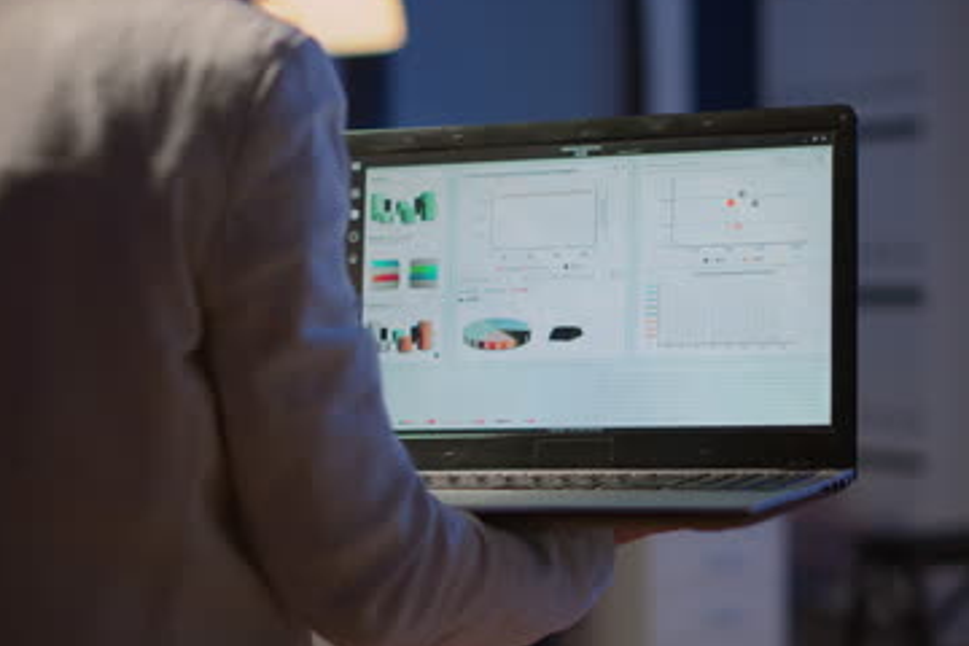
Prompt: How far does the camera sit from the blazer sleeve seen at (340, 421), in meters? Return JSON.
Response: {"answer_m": 1.52}

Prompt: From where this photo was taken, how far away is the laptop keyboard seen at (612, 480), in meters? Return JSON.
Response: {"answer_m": 1.90}

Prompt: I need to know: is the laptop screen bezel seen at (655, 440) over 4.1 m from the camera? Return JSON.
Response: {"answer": false}

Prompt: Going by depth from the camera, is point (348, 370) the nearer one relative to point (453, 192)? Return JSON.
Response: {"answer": true}

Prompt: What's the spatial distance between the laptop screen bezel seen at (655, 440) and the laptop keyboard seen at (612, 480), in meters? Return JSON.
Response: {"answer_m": 0.06}

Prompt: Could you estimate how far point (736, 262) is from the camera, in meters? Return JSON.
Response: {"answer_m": 1.94}

